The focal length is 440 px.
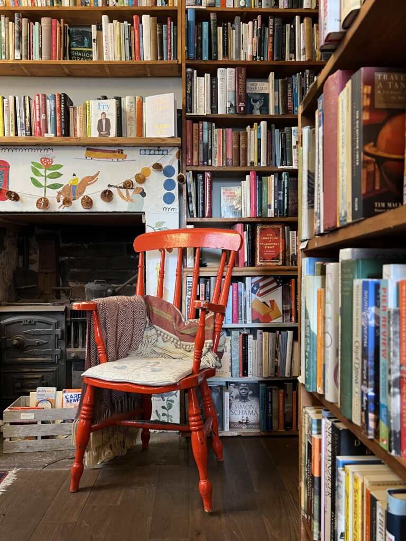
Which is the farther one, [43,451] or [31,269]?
[31,269]

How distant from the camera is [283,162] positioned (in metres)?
2.28

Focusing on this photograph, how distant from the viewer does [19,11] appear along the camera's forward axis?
2.25 meters

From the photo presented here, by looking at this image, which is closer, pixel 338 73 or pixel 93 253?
pixel 338 73

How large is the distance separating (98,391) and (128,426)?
255 mm

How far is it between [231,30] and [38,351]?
76.5 inches

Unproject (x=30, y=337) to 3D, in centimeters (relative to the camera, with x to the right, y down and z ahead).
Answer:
(-90, 35, 229)

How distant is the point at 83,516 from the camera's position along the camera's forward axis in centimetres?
144

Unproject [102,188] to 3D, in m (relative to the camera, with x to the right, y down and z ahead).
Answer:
(-0.52, -0.43, 2.29)

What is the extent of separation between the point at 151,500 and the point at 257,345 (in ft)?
3.11

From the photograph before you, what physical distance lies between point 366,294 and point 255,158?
1704mm

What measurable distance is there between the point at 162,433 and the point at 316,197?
1690 millimetres

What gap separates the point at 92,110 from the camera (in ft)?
7.30

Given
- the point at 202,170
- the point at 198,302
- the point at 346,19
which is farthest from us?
the point at 202,170

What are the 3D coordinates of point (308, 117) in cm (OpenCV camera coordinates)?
(27, -39, 112)

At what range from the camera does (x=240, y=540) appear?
130 centimetres

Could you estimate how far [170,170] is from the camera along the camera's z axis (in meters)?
2.31

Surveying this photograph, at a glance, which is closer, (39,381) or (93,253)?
(39,381)

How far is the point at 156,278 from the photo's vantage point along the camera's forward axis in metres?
2.31

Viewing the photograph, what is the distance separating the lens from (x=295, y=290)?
2.26 m

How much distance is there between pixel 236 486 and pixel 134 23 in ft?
7.30

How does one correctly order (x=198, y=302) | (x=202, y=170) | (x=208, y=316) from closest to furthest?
(x=198, y=302) → (x=208, y=316) → (x=202, y=170)

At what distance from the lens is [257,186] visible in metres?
2.27
